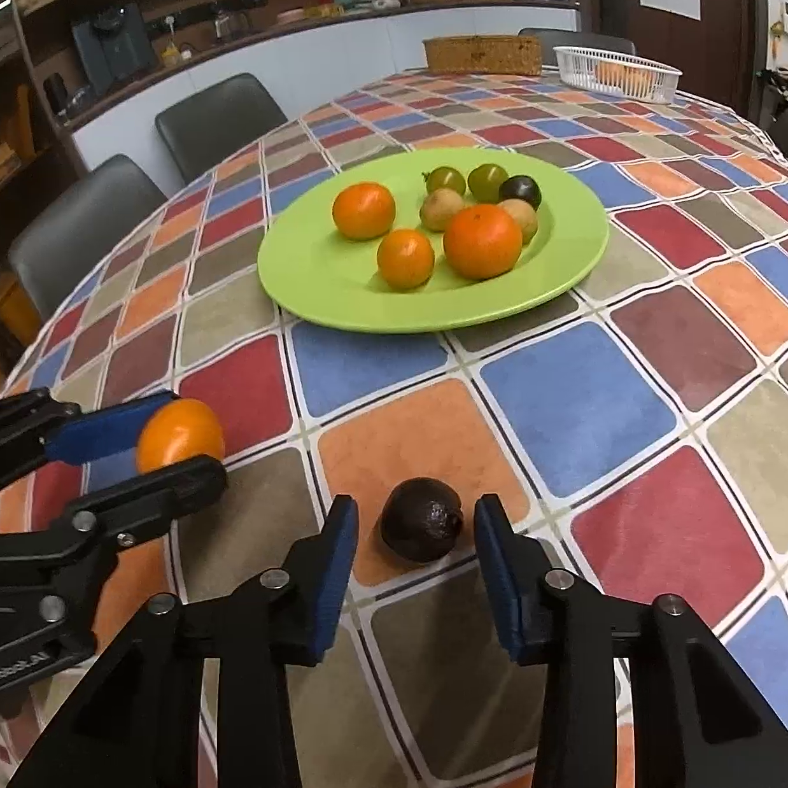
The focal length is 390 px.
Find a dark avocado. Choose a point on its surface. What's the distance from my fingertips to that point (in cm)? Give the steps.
Where the fingertips would meet: pixel (419, 507), depth: about 12.9 cm
Dark avocado: pixel (421, 529), depth: about 11.4 cm
Forward = object depth - fingertip depth = 11.4 - 12.9 = -1.5 cm
Right of the fingertips: about 0.1 cm
Down from the fingertips: about 0.3 cm
Distance = sqrt(forward^2 + right^2 + down^2) = sqrt((-1.5)^2 + 0.1^2 + 0.3^2) = 1.5 cm
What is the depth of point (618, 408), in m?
0.15
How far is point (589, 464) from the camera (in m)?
0.14
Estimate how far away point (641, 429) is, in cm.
14.1
